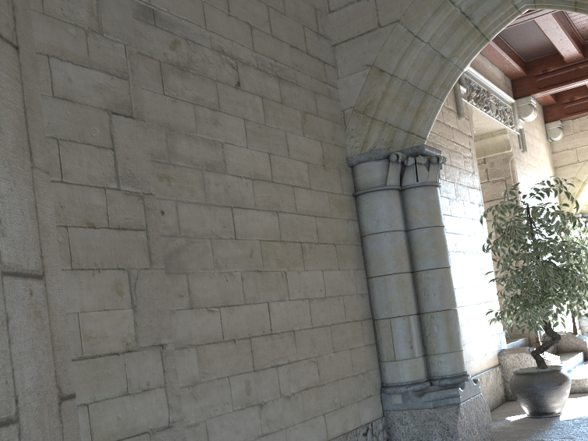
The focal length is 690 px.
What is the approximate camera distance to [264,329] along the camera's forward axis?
2.91 meters

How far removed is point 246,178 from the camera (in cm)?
302

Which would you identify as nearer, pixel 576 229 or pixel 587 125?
pixel 576 229

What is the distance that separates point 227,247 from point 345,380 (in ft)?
3.46

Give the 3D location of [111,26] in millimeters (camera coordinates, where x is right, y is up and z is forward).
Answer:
(-641, 679, 2502)

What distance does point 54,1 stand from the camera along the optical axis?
230cm

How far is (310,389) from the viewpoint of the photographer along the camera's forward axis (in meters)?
3.12

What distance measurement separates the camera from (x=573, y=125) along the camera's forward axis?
28.8 ft

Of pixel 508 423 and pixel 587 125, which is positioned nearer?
pixel 508 423

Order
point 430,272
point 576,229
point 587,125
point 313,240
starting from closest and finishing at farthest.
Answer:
point 313,240
point 430,272
point 576,229
point 587,125

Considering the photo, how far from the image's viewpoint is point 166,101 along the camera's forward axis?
2670 mm

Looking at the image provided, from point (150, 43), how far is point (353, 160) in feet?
4.92

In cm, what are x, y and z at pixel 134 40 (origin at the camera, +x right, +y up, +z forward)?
(-58, 65, 259)

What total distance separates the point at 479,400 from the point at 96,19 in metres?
2.77

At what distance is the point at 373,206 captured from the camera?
3.76 metres

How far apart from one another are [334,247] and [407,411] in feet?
3.14

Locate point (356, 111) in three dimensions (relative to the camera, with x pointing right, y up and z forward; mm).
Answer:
(348, 599, 3884)

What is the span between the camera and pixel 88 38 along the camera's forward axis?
2.40 meters

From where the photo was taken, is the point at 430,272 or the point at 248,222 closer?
the point at 248,222

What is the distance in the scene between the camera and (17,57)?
2.05m

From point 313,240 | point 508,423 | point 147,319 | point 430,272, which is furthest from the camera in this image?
point 508,423

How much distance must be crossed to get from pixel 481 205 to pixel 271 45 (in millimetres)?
3092

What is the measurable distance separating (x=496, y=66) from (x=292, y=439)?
17.5ft
